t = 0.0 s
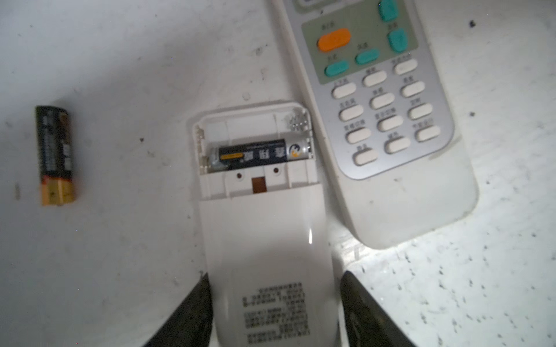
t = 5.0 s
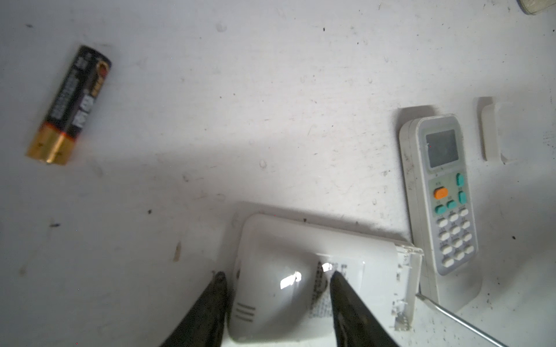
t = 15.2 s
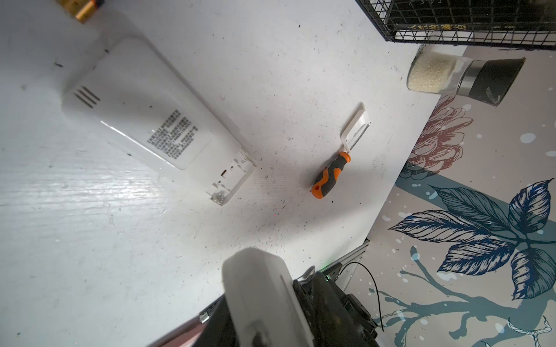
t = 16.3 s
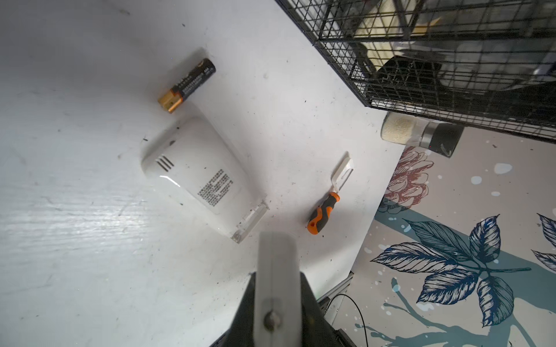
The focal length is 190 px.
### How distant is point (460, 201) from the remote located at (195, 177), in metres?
0.773m or so.

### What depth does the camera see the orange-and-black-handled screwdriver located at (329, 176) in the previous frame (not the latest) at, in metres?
0.285m from the camera.

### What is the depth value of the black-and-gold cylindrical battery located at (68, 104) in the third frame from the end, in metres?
I'd say 0.072m.

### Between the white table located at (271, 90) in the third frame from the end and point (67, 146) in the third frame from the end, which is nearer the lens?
Point (67, 146) in the third frame from the end is nearer the lens.

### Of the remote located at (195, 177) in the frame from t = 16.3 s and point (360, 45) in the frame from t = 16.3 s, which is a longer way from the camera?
Looks like point (360, 45) in the frame from t = 16.3 s.

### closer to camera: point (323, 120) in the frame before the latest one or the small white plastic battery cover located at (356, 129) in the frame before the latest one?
Point (323, 120) in the frame before the latest one, by the look of it.

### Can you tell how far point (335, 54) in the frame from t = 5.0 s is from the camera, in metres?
It's about 0.127m away.

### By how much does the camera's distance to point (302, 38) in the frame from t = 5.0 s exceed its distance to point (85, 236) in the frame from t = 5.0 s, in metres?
About 0.039m.

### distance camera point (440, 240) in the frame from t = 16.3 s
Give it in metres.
Approximately 0.614m.

